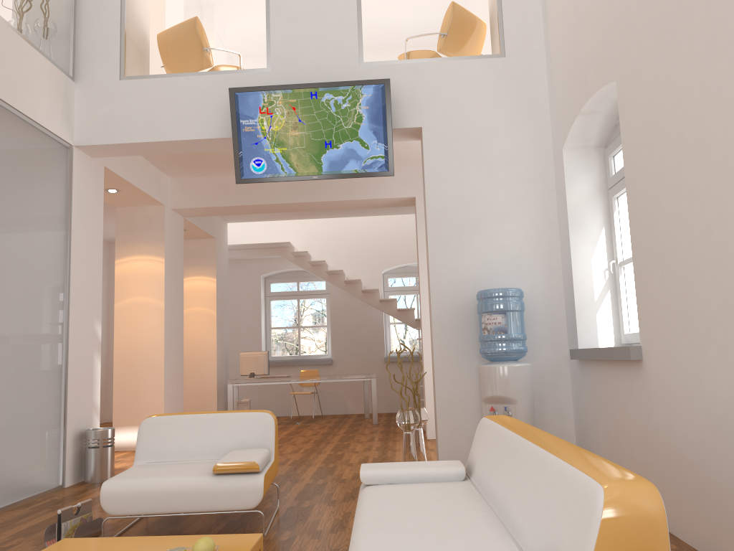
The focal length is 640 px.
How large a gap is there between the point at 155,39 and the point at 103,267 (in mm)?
7123

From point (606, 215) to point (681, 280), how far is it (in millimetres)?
2081

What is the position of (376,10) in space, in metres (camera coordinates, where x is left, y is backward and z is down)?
(-0.09, -5.80, -2.42)

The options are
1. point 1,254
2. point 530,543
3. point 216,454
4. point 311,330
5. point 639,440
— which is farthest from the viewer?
point 311,330

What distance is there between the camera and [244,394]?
38.6 ft

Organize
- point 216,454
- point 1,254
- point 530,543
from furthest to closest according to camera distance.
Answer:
point 1,254 → point 216,454 → point 530,543

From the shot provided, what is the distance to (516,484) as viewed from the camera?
91.0 inches

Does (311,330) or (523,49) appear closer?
(523,49)

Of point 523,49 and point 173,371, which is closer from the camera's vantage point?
point 523,49

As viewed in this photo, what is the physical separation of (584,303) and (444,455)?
168 cm

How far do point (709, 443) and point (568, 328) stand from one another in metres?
2.39

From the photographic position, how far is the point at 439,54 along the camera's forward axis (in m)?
5.71

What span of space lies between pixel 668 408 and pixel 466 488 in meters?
1.23

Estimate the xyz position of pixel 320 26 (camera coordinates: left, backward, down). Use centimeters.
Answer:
(43, -578, -227)

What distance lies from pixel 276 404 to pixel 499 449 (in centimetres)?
936

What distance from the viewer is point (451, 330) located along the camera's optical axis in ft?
17.6

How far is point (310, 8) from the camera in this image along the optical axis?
5.81 m

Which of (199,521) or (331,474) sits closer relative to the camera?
(199,521)

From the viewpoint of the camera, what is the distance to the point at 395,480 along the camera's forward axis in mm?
3165

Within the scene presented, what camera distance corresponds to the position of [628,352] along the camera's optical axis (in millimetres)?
3720

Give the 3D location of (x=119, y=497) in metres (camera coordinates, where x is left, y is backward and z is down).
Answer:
(1.38, -3.54, 1.24)

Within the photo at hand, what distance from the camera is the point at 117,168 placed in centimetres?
667

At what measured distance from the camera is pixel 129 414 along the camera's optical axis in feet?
25.2
